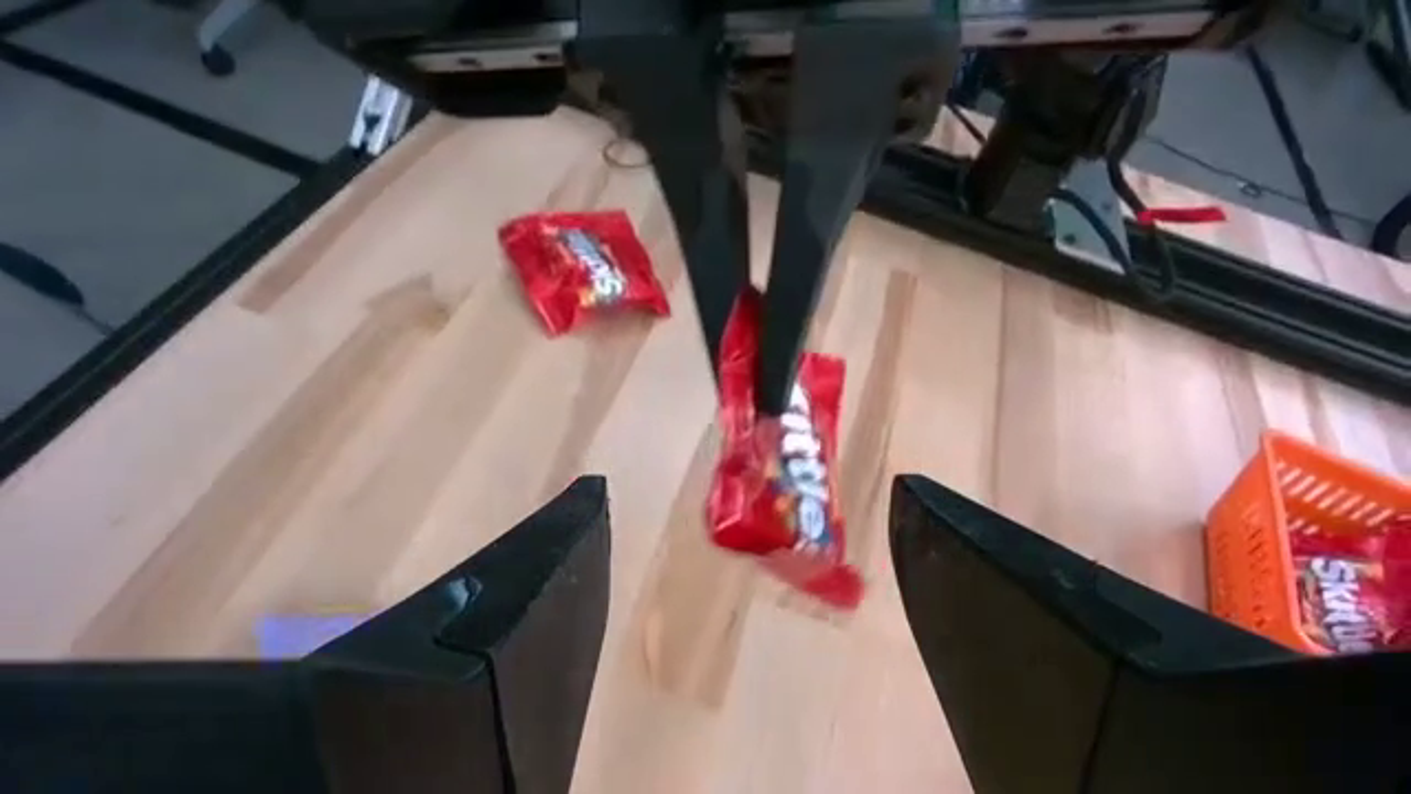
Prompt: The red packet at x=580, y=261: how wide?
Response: 6.9 centimetres

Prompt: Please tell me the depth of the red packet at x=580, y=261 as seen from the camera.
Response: 37.1 centimetres

